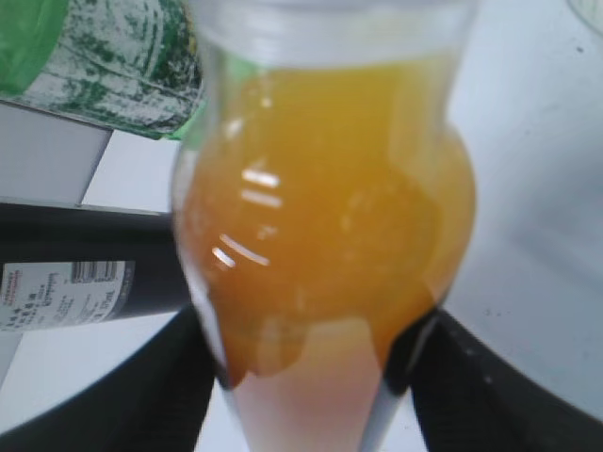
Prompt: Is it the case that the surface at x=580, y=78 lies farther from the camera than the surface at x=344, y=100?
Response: nope

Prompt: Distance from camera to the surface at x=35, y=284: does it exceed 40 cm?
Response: nope

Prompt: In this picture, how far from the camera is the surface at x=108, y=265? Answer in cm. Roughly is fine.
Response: Somewhere near 22 cm.

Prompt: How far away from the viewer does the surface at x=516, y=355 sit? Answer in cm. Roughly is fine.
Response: The surface at x=516, y=355 sits about 19 cm away.

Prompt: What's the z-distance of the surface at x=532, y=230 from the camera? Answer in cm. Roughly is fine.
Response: It's roughly 20 cm from the lens.

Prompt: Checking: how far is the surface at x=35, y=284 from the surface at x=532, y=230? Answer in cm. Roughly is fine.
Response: My estimate is 21 cm.

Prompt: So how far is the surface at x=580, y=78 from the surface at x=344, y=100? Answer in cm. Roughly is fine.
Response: Around 11 cm.

